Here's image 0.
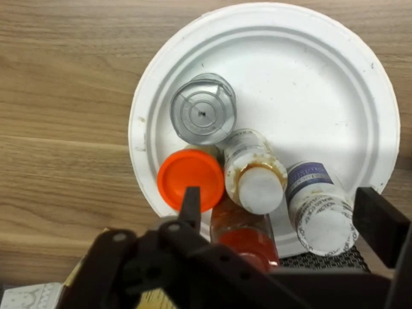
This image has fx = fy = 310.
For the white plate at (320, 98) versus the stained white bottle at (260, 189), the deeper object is the white plate.
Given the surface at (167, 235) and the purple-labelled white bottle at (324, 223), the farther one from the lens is the purple-labelled white bottle at (324, 223).
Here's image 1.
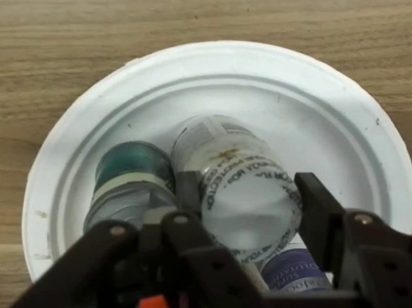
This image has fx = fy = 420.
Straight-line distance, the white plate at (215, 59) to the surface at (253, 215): 8.4 cm.
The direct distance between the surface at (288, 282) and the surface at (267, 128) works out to 8.4 cm.
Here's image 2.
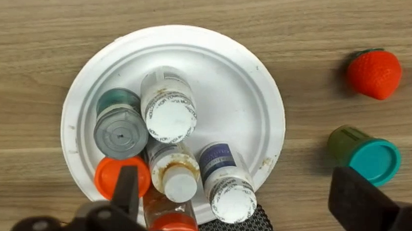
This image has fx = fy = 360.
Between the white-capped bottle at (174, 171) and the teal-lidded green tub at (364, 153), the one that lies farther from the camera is the teal-lidded green tub.
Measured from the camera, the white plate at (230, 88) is 36.1 cm away.
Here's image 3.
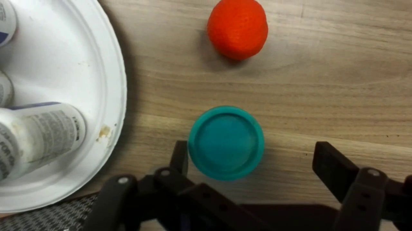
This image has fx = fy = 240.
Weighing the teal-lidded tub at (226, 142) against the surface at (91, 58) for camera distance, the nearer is the teal-lidded tub at (226, 142).
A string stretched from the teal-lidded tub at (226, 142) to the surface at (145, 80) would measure 9.2 cm.
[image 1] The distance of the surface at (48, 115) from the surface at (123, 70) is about 5.5 cm.
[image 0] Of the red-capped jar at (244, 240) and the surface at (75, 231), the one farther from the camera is the surface at (75, 231).
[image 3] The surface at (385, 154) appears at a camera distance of 22.0 cm.
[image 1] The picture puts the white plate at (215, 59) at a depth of 20.4 cm.
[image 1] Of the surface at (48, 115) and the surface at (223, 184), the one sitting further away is the surface at (48, 115).
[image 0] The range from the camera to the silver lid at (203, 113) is 20.6 cm.
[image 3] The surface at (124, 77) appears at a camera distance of 18.1 cm.
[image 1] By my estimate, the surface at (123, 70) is 19.9 cm from the camera.
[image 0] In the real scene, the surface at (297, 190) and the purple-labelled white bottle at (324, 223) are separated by 3.5 cm, point to point.
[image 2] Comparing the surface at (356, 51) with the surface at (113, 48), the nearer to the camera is the surface at (113, 48).
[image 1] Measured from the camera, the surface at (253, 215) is 15.8 cm away.
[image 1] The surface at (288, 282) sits 23.4 cm from the camera.
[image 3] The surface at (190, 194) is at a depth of 9.1 cm.
